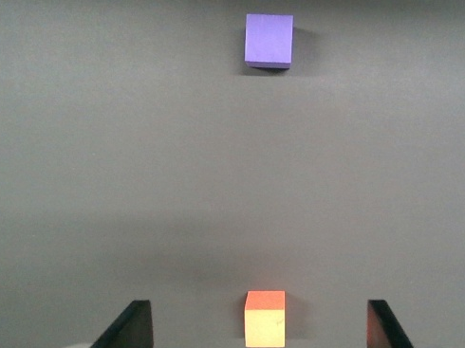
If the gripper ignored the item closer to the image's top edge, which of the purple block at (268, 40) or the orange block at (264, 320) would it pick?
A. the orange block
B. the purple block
A
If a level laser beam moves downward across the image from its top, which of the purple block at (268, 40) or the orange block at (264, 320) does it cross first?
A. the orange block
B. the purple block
B
